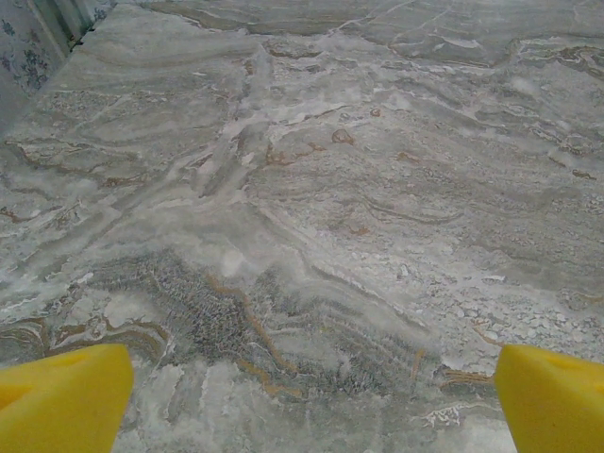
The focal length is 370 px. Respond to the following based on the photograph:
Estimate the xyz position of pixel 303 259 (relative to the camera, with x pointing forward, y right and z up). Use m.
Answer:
(0.183, -0.002, -0.016)

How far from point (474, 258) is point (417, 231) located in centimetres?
2.9

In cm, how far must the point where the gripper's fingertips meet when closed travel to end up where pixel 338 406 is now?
6.0

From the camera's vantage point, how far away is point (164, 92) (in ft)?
0.921

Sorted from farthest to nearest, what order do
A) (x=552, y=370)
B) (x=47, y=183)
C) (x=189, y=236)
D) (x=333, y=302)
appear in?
(x=47, y=183) → (x=189, y=236) → (x=333, y=302) → (x=552, y=370)

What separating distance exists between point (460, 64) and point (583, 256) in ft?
0.580

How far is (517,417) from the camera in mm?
85

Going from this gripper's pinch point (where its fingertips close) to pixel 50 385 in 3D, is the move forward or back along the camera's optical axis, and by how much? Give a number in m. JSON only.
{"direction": "back", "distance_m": 0.023}

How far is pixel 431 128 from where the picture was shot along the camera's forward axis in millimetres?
238

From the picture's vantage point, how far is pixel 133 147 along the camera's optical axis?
24.3cm

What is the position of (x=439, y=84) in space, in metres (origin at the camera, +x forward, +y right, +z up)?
(0.268, 0.097, 0.104)

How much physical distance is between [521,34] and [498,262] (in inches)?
9.40

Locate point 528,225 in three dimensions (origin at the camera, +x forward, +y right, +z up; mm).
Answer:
(188, 114, 1)

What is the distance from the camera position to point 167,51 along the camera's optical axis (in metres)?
0.321

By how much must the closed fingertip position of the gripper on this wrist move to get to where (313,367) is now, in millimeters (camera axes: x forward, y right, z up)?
(57, 2, -22)

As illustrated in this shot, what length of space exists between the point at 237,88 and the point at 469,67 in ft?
0.581

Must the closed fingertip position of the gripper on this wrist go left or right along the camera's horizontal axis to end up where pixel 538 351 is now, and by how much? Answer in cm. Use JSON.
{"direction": "right", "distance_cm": 5.1}

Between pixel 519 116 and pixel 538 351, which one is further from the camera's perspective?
pixel 519 116

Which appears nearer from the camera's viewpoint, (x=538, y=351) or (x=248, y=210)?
(x=538, y=351)

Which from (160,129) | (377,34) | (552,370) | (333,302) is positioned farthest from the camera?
(377,34)

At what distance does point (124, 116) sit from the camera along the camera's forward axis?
264 millimetres

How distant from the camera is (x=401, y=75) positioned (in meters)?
0.278

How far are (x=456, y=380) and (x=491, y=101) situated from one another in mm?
195

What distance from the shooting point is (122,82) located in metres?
0.293

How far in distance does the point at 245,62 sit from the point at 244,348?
0.776ft

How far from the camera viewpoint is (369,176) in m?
0.215

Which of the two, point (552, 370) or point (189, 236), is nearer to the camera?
point (552, 370)
